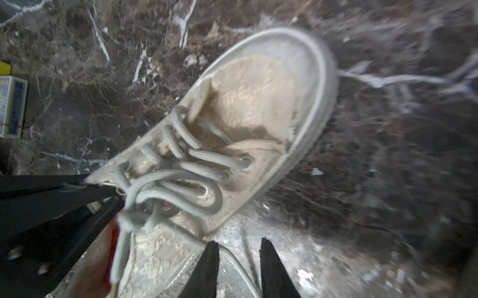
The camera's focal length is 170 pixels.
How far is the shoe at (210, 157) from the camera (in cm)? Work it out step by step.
True size: about 7.3 cm
Endpoints: (169, 114), (250, 199)
Size in the image = sqrt((250 - 169)^2 + (199 - 114)^2) = 117 px
Depth = focal length * true size / size in the image = 170 * 7.3 / 117 = 10.6 cm
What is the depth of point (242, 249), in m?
0.153
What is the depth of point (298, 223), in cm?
14.0
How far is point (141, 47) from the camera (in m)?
0.202
